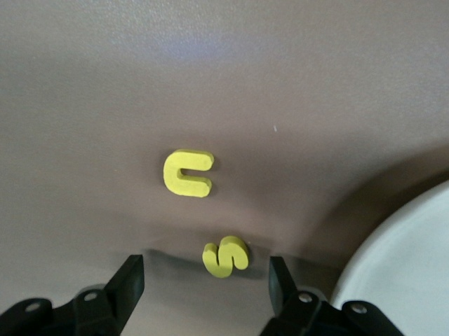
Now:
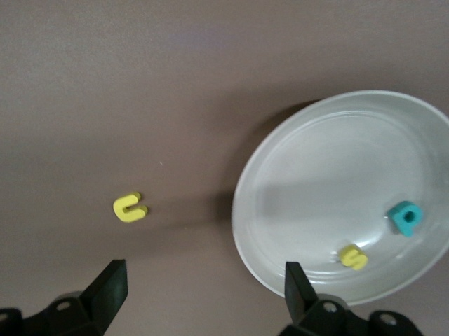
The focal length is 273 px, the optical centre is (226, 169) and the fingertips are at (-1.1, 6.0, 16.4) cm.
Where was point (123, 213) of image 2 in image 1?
[174, 177]
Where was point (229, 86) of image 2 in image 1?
out of view
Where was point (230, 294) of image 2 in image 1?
out of view
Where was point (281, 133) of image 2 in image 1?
out of view
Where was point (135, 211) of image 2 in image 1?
[194, 181]
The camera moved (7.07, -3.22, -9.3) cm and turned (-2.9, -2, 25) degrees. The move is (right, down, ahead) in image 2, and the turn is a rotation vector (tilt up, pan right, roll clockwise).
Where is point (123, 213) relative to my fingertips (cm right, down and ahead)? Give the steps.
Same point in image 1: (174, 177)
Lens distortion: small
Without the rotation = (174, 177) rotated by (2.9, 2, -25) degrees = (189, 183)
Parallax in x = 189 − 123 = 66 px
Pixels from centre = 189 − 226 = -37 px
Depth = (focal length × move right − pixels from centre × move ahead) / parallax = (273 × 7.07 − (-37) × (-9.3)) / 66 = (1930.11 − 344.1) / 66 = 1586.01 / 66 = 24.0 cm
Right of the camera ≈ -9.2 cm
Down from the camera ≈ 4.0 cm
From the fingertips = (right, down, depth) − fingertips = (-9.2, 4.0, 24.0) − (-1.1, 6.0, 16.4) = (-8.1, -2.0, 7.6) cm
Is that point where the fingertips would close? no
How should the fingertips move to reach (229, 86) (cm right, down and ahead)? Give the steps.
Same point in image 1: out of view, so can't triangulate
Estimated depth ≈ 20.9 cm
Right of the camera = (x − centre x) × depth / focal length = (229 − 226) × 20.9 / 273 = 0.2 cm
Down from the camera = (y − centre y) × depth / focal length = (86 − 169) × 20.9 / 273 = -6.4 cm
From the fingertips = (right, down, depth) − fingertips = (0.2, -6.4, 20.9) − (-1.1, 6.0, 16.4) = (1.3, -12.4, 4.5) cm
Is that point where the fingertips would close? no
